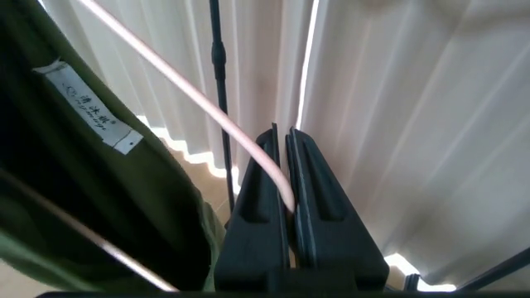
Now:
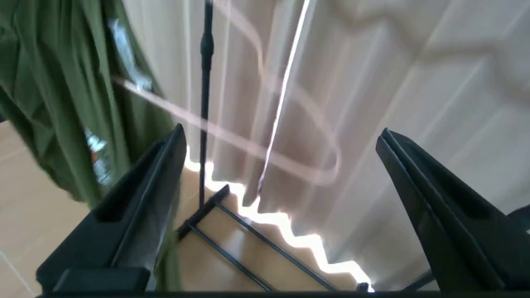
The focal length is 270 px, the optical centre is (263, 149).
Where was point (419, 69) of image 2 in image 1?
[458, 43]
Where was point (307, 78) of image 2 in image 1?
[328, 71]
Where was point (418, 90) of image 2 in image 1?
[459, 67]
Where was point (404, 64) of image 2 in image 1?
[439, 40]
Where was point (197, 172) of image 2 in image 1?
[223, 179]
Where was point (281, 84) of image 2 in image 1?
[301, 82]
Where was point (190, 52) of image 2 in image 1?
[200, 63]
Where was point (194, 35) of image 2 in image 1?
[201, 44]
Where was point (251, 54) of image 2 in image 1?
[264, 55]
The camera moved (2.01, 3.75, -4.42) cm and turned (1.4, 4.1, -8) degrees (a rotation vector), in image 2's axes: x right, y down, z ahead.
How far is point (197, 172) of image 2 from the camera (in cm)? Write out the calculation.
Same point in image 1: (223, 179)
Lens distortion: small
With the camera's turn undone = (223, 179) rotated by (-1.4, -4.1, 8) degrees = (199, 179)
Parallax in y = 179 - 172 = 7 px, too small to triangulate
Depth: about 136.8 cm
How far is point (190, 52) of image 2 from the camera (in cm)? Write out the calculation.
Same point in image 1: (200, 63)
Lens distortion: small
With the camera's turn undone = (200, 63) rotated by (-1.4, -4.1, 8) degrees = (192, 59)
Parallax in y = 59 - 52 = 7 px, too small to triangulate
Depth: about 88.3 cm
